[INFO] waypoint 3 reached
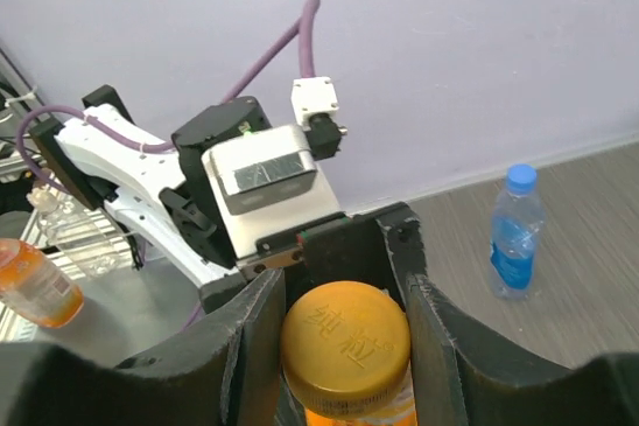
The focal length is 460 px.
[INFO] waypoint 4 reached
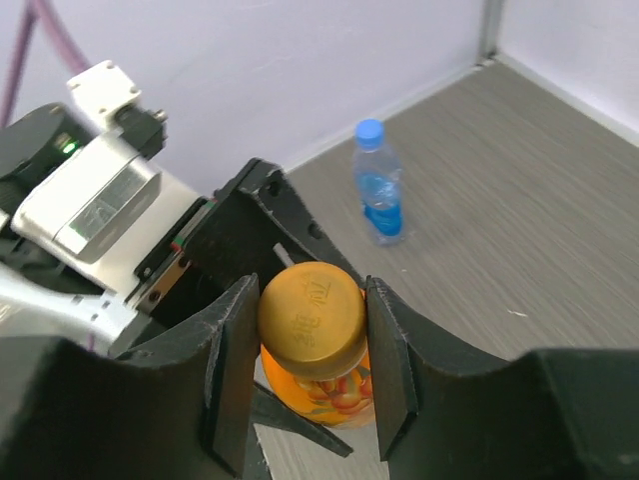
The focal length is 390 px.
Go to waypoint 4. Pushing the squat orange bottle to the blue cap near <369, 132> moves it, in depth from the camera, farther
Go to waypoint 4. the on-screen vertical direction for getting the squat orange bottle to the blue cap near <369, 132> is up
